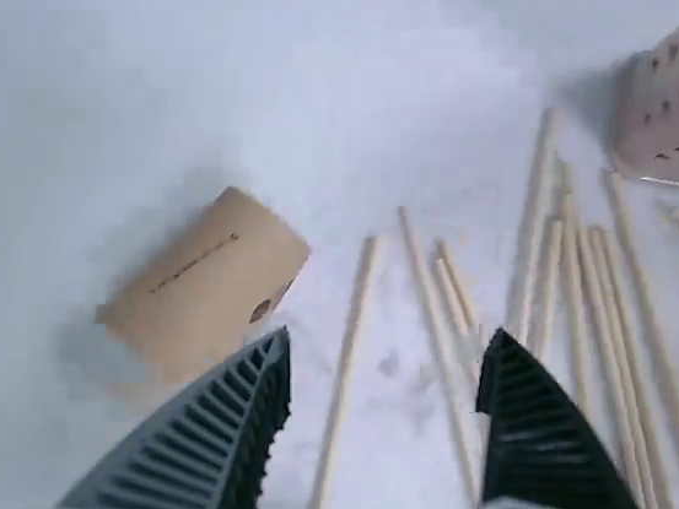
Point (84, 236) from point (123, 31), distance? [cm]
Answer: roughly 10.9 cm
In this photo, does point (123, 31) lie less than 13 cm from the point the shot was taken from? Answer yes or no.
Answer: no
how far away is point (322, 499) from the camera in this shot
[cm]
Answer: roughly 29.2 cm
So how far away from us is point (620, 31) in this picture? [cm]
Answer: roughly 29.5 cm
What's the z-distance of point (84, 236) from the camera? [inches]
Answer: roughly 11.2 in
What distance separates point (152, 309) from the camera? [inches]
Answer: roughly 9.3 in
